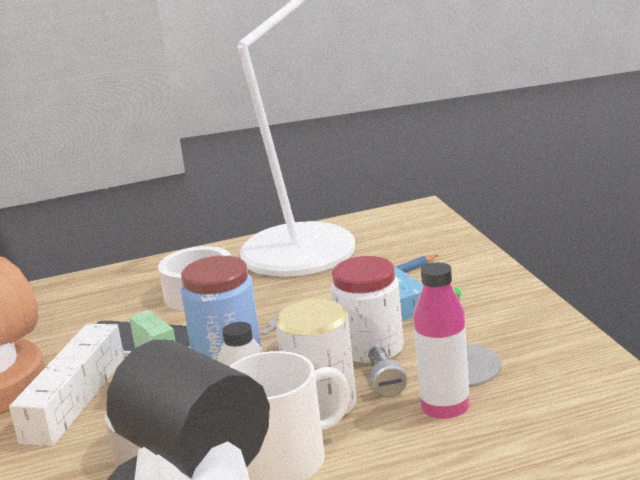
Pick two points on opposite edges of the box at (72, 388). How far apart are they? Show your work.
True span: about 5.9 cm
Opposite edges: (47, 366), (88, 402)
Apparent span = sqrt((88 - 47)^2 + (402 - 366)^2) = 55 px
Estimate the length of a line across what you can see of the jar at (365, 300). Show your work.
True span: about 10.4 cm
Opposite edges: (362, 256), (369, 347)
Apparent span = sqrt((369 - 362)^2 + (347 - 256)^2) = 91 px
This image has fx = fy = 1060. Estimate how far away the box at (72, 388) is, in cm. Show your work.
Distance from the camera = focal length * true span / apparent span = 1060 * 5.9 / 55 = 113.7 cm
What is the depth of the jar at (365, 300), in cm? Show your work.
Distance from the camera = focal length * true span / apparent span = 1060 * 10.4 / 91 = 121.1 cm
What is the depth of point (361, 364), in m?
1.198
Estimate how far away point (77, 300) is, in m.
1.432
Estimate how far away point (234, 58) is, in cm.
443.9
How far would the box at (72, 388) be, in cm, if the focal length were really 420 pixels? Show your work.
Distance from the camera = focal length * true span / apparent span = 420 * 5.9 / 55 = 45.1 cm
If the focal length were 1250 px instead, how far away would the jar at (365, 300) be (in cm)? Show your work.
Distance from the camera = focal length * true span / apparent span = 1250 * 10.4 / 91 = 142.9 cm
